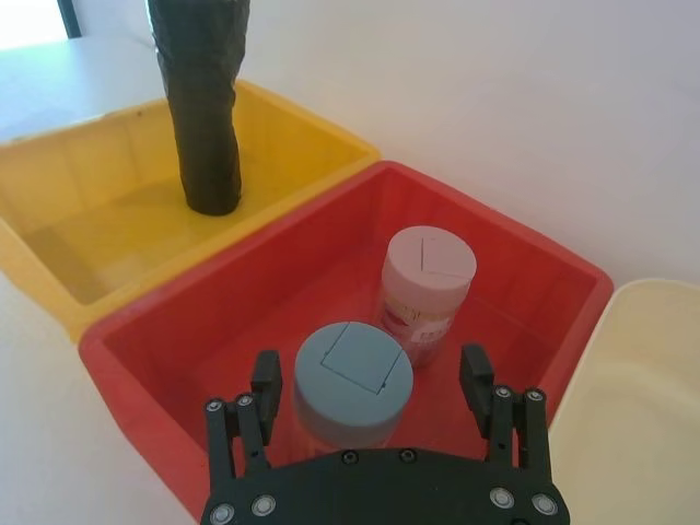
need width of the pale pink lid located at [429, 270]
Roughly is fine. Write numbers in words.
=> five centimetres
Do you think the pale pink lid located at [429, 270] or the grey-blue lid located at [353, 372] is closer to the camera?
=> the grey-blue lid
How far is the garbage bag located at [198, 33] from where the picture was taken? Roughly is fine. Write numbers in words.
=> twenty-six centimetres
